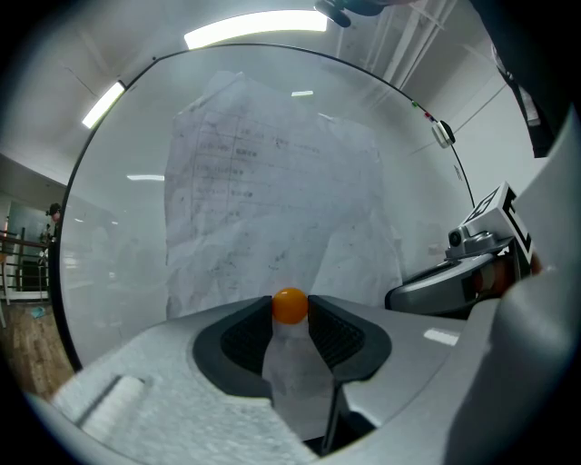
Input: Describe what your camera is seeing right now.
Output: My black gripper fingers have a small, round orange object between their tips. Behind them is a wrinkled sheet of printed paper against a glossy whiteboard. Another device with a black-and-white marker is on the right, and bright ceiling lights are overhead.
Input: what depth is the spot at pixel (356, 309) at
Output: ~7.8 centimeters
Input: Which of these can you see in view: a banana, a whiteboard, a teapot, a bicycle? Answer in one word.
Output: Whiteboard
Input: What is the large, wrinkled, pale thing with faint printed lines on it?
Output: It is a crumpled sheet of paper with a faint printed table on it.
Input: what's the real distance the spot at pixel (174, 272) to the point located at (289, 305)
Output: ~10.1 centimeters
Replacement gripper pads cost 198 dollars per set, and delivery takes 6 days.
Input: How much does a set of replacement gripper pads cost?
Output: 198 dollars per set
